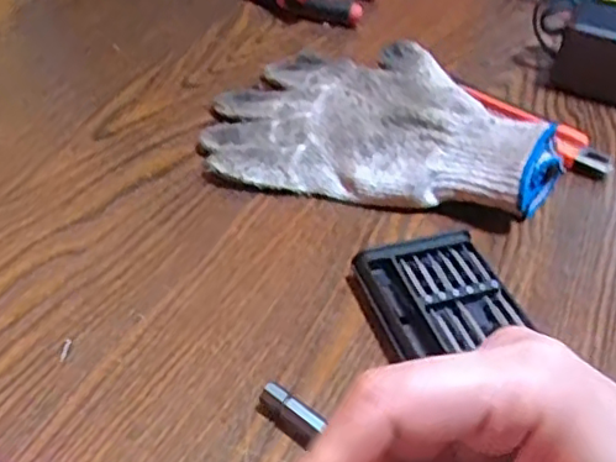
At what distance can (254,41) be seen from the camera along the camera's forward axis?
0.565 m

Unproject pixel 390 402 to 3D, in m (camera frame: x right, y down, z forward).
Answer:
(0.018, 0.038, 0.160)

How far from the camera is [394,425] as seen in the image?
6.29 inches

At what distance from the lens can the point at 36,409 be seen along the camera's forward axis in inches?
11.78

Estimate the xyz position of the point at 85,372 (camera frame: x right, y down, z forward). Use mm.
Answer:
(-95, 61, 314)

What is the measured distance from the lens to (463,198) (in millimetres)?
399

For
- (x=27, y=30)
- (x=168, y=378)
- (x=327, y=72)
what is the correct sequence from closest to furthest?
(x=168, y=378) → (x=327, y=72) → (x=27, y=30)

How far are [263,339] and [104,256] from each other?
98 mm

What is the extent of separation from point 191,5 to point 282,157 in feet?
0.804

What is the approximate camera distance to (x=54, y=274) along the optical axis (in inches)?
14.03

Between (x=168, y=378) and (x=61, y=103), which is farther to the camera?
(x=61, y=103)

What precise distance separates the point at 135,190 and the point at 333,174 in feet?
0.369

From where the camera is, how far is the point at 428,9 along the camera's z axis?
611 millimetres

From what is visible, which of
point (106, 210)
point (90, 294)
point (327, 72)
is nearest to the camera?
point (90, 294)

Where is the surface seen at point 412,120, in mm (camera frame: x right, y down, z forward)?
(62, -66, 427)

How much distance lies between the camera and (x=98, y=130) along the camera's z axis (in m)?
0.458

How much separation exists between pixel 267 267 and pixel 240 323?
0.039 meters

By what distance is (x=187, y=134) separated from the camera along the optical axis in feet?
1.506

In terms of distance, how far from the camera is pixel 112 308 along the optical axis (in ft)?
1.128

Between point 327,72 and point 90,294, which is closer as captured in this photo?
point 90,294

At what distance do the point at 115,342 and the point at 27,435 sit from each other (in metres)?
0.054

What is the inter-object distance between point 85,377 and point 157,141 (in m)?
0.182

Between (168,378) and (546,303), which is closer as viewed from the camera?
(168,378)
